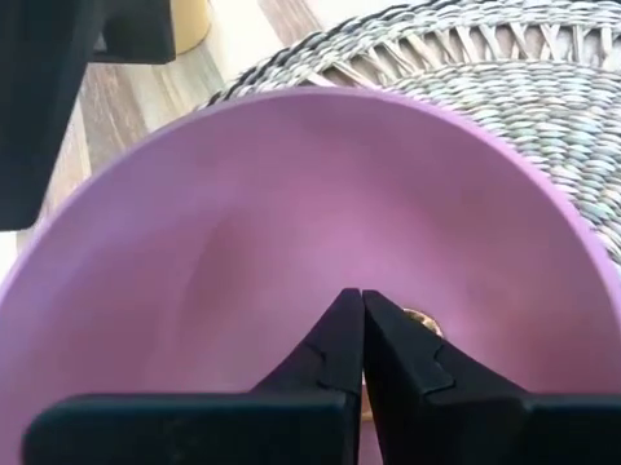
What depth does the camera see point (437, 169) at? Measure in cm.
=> Somewhere near 12.8 cm.
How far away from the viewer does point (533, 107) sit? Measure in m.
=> That's 0.202 m.
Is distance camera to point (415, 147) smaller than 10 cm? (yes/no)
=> no
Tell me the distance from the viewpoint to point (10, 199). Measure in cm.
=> Approximately 7.7 cm.
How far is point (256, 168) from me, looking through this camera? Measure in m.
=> The camera is 0.142 m from point (256, 168).
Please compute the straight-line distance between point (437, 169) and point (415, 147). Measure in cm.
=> It comes to 1.0 cm.
